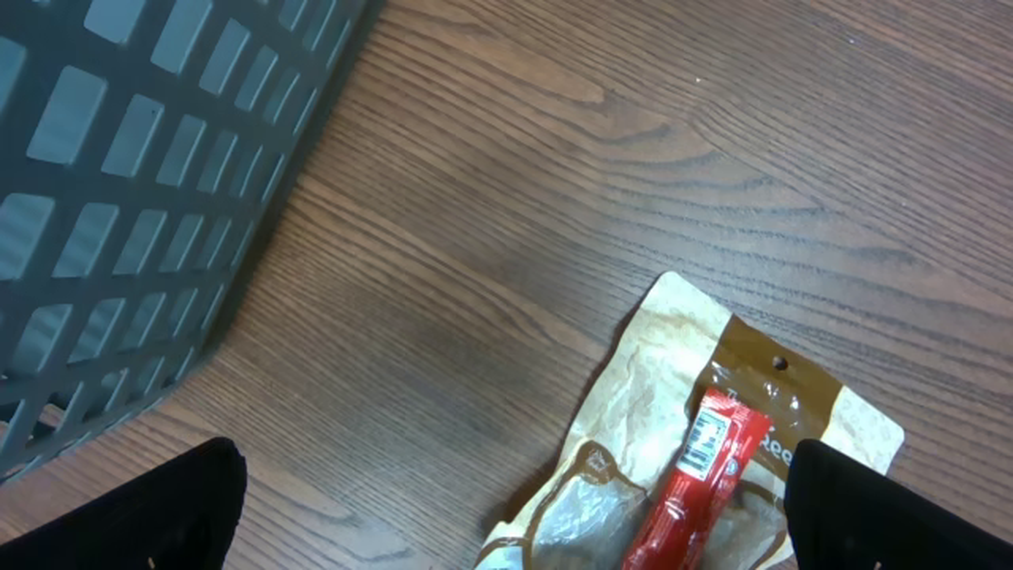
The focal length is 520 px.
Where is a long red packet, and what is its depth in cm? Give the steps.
Position in the image: (730, 425)
Edges: (671, 479), (723, 506)
Apparent size = √((723 − 671)² + (506 − 479)²) = 59 px
True size ≈ 2.8 cm
Distance = focal length × true size / apparent size = 520 × 2.8 / 59 = 24.7 cm
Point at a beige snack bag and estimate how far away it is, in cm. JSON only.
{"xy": [690, 349], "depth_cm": 27.9}
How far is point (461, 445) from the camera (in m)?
0.296
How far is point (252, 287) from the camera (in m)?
0.305
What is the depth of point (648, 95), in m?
0.282
